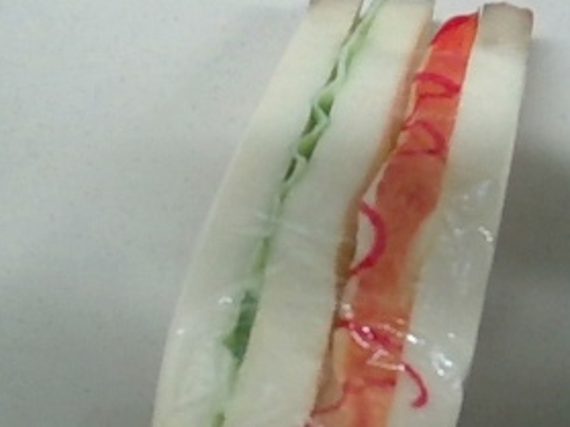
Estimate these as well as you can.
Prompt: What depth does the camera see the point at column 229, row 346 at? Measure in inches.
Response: 4.7 inches.

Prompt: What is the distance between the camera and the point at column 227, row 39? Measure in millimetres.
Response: 202 millimetres.

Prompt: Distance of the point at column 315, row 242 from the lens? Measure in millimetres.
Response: 127 millimetres.

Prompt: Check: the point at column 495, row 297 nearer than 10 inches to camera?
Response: Yes.

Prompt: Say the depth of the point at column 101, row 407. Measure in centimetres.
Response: 23.5 centimetres.

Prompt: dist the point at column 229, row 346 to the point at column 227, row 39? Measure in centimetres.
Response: 10.4 centimetres.

